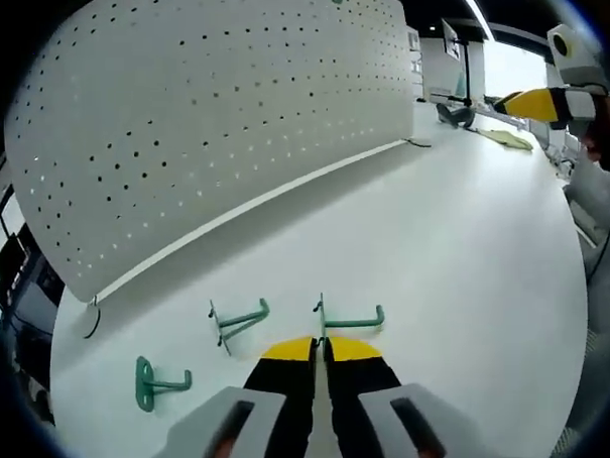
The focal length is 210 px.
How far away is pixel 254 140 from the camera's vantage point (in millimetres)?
242

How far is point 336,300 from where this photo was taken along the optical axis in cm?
14.9

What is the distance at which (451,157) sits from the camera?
13.40 inches

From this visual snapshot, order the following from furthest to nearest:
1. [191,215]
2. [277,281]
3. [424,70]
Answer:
[424,70] > [191,215] > [277,281]

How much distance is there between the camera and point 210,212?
9.76 inches

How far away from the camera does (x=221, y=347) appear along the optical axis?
0.129 m

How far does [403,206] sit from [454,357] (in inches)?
6.93

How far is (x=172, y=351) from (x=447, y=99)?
7.846 ft

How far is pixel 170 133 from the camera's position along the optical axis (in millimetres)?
178

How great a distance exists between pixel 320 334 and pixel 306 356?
0.055 metres

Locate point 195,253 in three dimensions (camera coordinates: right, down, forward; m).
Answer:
(-0.127, 0.027, 0.221)

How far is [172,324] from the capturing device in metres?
0.148

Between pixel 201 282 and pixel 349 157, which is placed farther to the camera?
pixel 349 157

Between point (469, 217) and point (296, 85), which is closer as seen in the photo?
point (469, 217)

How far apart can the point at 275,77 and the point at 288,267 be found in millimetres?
225

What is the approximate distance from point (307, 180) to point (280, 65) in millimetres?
174

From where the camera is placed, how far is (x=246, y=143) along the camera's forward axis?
9.36 inches

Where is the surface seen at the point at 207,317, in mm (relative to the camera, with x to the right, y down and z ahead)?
(-81, 71, 152)

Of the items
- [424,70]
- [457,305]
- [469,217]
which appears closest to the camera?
[457,305]

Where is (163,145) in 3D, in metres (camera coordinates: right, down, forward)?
(-0.151, -0.089, 0.178)

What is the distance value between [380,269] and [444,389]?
108 mm

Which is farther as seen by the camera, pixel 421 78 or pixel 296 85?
pixel 421 78

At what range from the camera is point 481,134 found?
518mm
